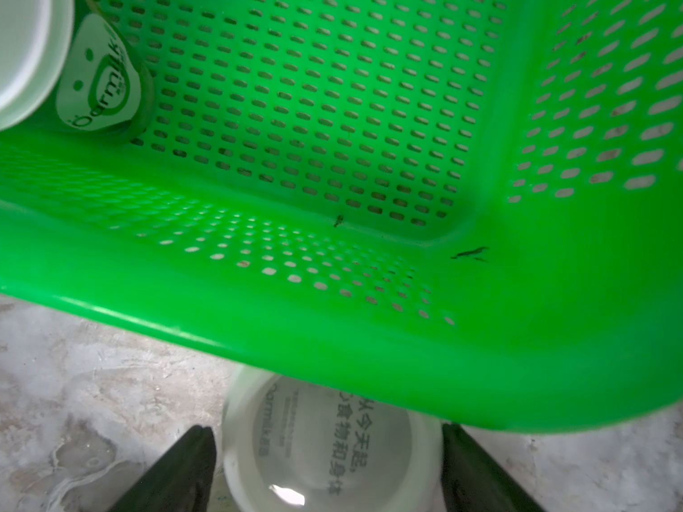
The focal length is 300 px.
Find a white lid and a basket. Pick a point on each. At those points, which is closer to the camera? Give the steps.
White lid: at (334, 459), depth: about 9.5 cm
Basket: at (432, 206), depth: about 15.5 cm
Depths: 9.5 < 15.5
Answer: white lid
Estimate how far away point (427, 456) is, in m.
0.086
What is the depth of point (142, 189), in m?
0.134
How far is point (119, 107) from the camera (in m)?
0.131
